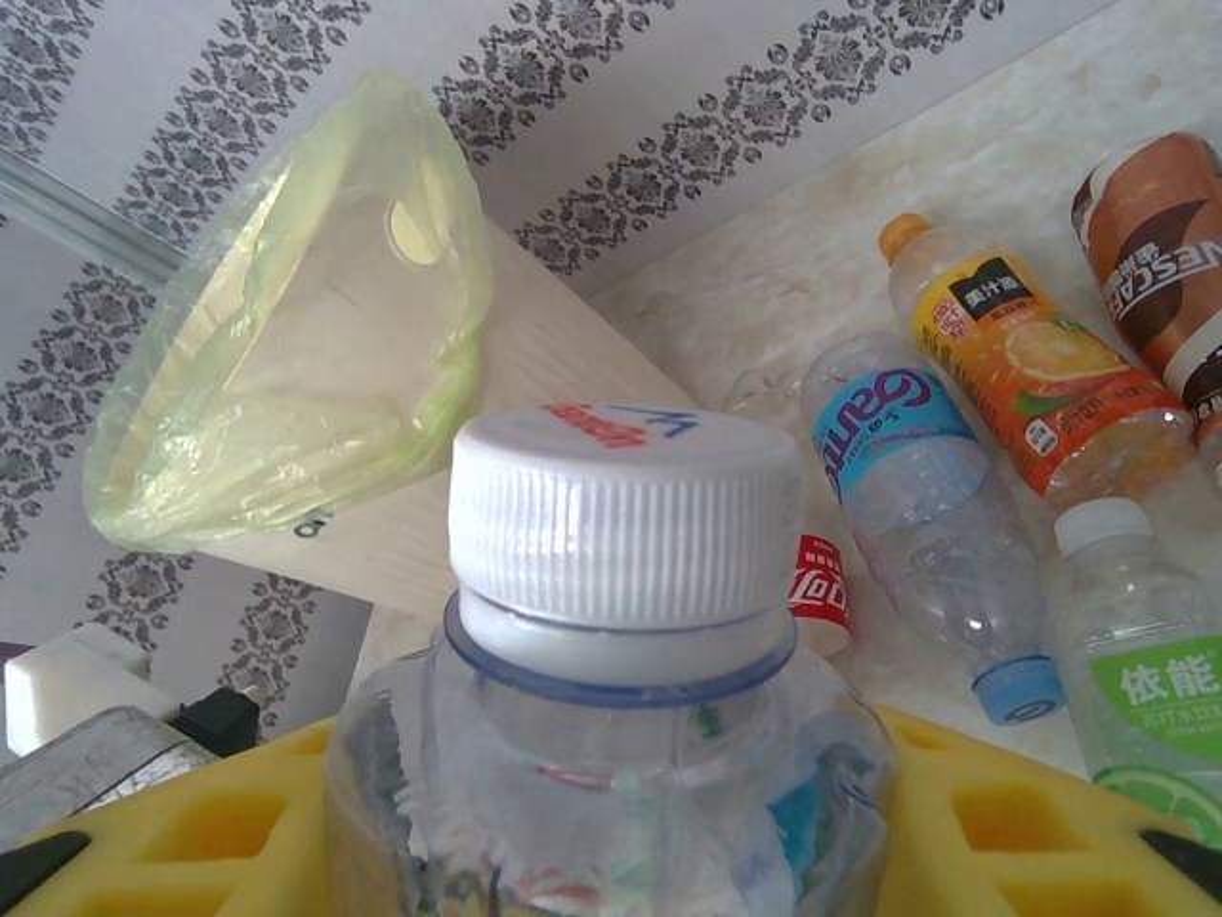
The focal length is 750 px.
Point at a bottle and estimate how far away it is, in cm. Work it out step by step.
Pixel: (940, 533)
Opposite edges: (840, 344), (1038, 715)
Span in pixels = sqrt((1038 - 840)^2 + (715 - 344)^2) = 421 px
Real span: about 19.2 cm
Distance = focal length * real span / span in pixels = 750 * 19.2 / 421 = 34.2 cm
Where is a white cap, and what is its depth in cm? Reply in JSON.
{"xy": [1110, 516], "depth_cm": 29.0}
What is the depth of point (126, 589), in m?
0.693
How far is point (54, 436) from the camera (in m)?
0.679
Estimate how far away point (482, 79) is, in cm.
55.8
